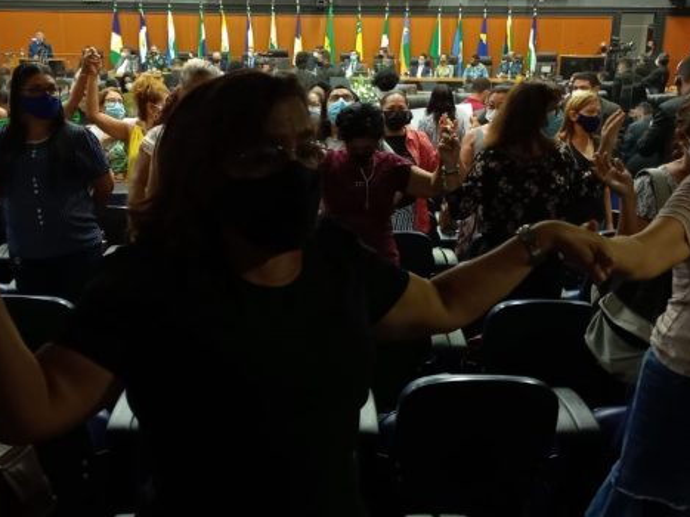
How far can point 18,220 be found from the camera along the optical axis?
337cm

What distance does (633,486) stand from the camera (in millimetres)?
1906

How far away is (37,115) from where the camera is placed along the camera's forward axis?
3.28 metres

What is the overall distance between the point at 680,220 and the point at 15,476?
55.0 inches

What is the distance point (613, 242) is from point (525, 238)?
0.20 metres

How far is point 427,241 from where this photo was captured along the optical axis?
13.3 ft

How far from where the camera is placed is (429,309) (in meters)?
1.38

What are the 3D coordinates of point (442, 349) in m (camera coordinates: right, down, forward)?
(0.40, 0.38, 3.21)

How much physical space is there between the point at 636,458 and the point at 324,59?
1379 cm

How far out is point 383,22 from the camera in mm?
17074

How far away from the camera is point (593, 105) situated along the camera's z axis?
3.63 meters

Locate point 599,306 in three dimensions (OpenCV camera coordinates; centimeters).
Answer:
(87, 17, 271)

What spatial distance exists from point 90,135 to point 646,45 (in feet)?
53.3

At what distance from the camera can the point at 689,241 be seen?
1.70 m

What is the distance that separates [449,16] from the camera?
1728cm

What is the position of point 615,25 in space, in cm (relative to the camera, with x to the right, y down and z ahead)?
(580, -497, 1744)

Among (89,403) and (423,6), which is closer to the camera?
(89,403)

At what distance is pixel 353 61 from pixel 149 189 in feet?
48.0

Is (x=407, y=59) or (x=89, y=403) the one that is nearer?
(x=89, y=403)

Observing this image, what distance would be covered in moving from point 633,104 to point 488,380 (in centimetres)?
928
